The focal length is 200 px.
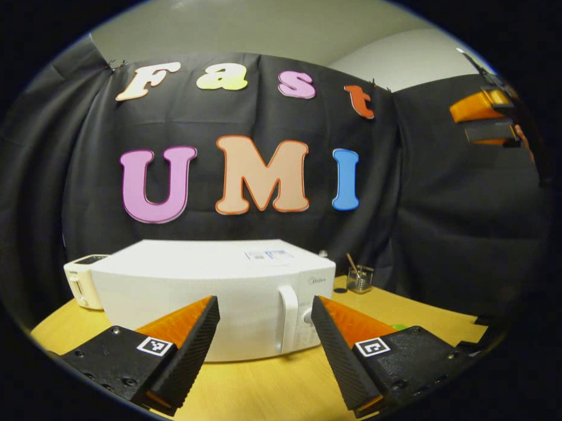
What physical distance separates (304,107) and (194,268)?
2.651 ft

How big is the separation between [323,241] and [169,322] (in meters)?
0.710

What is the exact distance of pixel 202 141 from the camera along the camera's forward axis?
1.952ft

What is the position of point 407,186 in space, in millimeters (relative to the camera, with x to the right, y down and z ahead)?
(655, -144, 836)

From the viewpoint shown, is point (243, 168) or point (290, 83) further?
point (290, 83)

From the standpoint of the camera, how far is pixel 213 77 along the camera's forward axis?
0.621 m

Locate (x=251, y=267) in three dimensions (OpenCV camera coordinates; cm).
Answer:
(-4.8, 10.5, 30.0)

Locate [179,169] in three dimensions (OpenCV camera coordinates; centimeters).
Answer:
(-33.5, -16.0, 56.9)

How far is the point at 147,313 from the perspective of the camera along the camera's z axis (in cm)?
19.9

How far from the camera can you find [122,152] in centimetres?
50.7

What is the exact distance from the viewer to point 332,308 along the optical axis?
122 millimetres

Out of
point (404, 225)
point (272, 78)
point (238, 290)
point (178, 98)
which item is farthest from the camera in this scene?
point (404, 225)

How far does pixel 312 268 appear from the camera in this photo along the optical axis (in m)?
0.298

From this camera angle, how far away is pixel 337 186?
76.6 cm

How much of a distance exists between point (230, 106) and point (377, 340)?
81.1 centimetres

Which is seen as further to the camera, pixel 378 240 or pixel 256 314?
pixel 378 240

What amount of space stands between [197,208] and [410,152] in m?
1.044

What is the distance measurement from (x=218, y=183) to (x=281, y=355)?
58.2 centimetres

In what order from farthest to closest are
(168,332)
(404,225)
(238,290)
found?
(404,225) → (238,290) → (168,332)

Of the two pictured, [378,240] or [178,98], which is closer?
[178,98]

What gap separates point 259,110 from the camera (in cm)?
67.1

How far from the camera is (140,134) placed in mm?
529

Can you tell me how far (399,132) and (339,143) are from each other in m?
0.479
